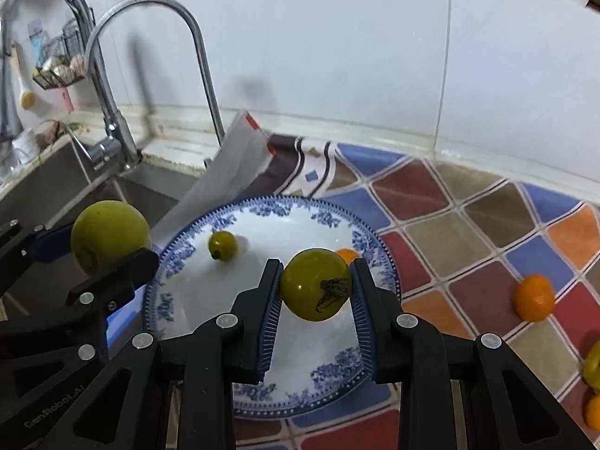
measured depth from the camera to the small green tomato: 10.9 centimetres
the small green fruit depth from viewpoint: 24.6 centimetres
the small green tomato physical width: 2.9 centimetres
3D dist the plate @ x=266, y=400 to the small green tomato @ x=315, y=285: 11.3 centimetres
